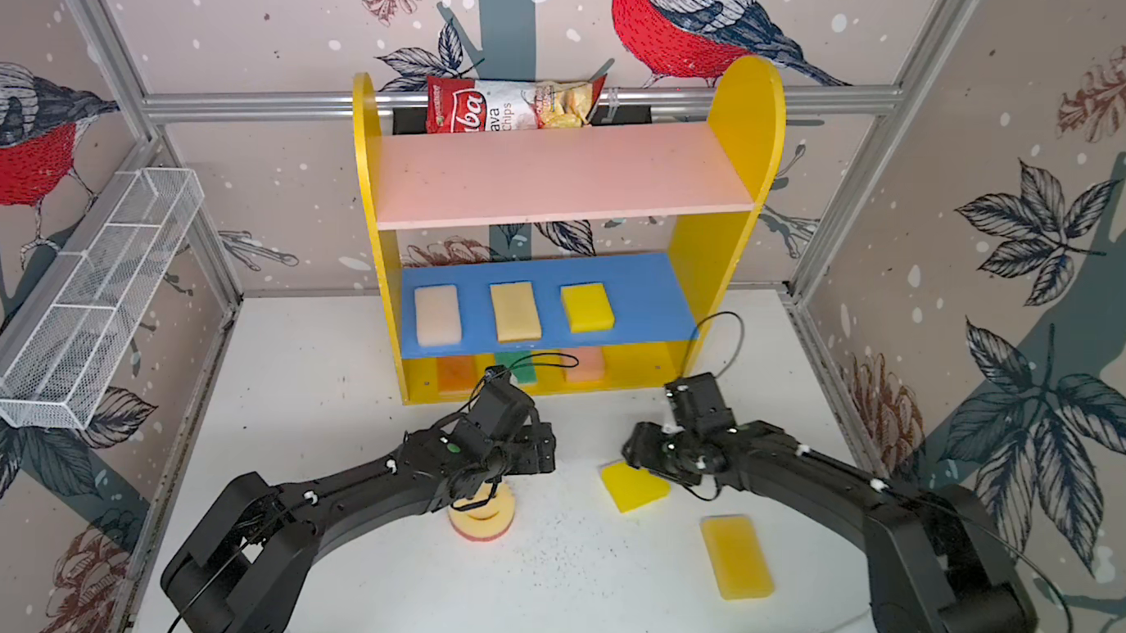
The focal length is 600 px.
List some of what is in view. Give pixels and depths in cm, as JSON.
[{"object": "small yellow square sponge", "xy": [588, 306], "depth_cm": 99.5}, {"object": "pale yellow sponge", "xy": [517, 317], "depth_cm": 98.0}, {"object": "yellow rectangular sponge", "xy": [738, 559], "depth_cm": 87.1}, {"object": "red cassava chips bag", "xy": [454, 104], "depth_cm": 87.9}, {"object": "white wire mesh basket", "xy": [70, 363], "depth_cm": 72.5}]
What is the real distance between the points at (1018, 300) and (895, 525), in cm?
48.4
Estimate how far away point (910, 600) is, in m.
0.449
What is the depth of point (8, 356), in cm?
66.6
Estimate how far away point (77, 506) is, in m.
0.815
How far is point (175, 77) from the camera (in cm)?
92.1
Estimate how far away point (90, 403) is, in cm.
69.1
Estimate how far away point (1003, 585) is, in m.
0.461
